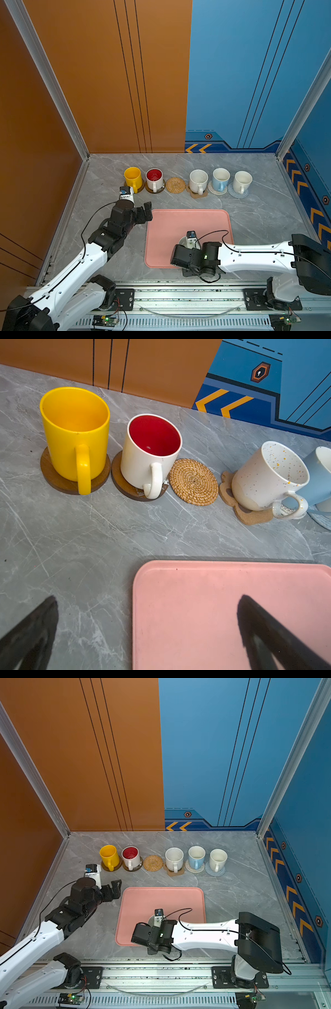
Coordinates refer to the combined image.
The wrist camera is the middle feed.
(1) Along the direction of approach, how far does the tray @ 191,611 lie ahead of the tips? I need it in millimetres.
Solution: 99
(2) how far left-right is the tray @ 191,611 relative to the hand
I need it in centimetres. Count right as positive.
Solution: +6
